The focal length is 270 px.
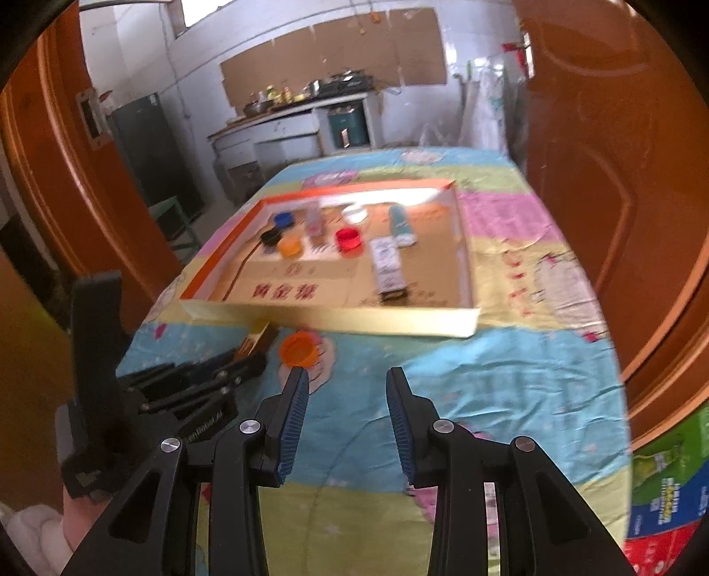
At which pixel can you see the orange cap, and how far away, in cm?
(298, 350), 21.6 cm

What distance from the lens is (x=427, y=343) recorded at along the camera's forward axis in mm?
203

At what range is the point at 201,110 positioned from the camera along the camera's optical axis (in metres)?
1.838

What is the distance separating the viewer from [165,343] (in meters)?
0.269

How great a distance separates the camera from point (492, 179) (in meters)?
0.385

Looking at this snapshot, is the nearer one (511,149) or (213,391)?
(213,391)

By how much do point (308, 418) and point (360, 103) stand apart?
5.731 feet

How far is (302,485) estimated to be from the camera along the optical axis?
0.149 m

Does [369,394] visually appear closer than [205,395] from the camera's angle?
No

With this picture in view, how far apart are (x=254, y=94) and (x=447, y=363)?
8.171 ft

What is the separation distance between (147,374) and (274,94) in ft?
7.573

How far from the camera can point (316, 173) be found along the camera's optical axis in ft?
1.783

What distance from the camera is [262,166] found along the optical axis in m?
1.741

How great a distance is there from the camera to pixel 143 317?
0.319 m

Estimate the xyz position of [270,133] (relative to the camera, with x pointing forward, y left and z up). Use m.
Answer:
(1.502, 0.521, 1.125)

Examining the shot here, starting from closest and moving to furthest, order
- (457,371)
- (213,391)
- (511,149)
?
(213,391), (457,371), (511,149)

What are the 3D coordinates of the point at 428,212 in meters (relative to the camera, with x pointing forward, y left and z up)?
(0.328, -0.101, 0.118)

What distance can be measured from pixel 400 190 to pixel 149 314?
39.4cm
